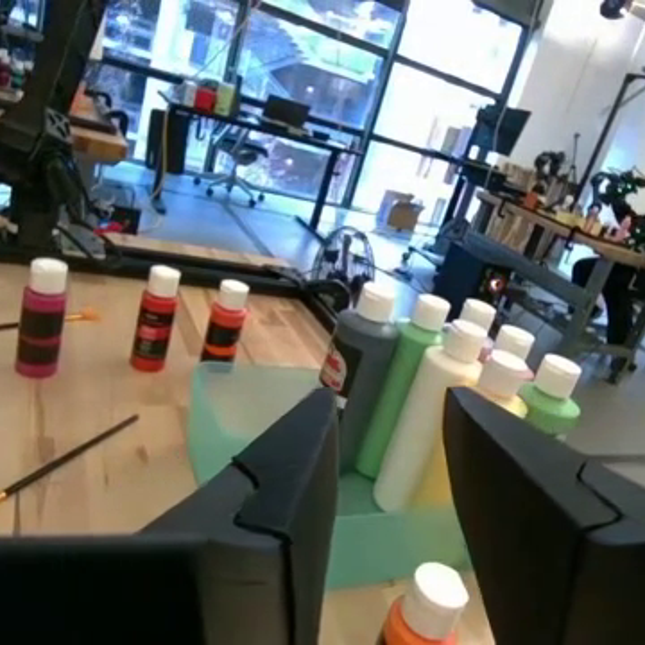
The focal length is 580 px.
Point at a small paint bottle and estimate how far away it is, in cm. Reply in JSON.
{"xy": [158, 301], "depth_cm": 53.3}
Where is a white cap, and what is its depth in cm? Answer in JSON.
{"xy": [436, 597], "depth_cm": 26.1}
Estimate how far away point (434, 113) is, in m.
5.088
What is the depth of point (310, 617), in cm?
7.6
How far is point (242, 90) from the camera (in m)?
4.543
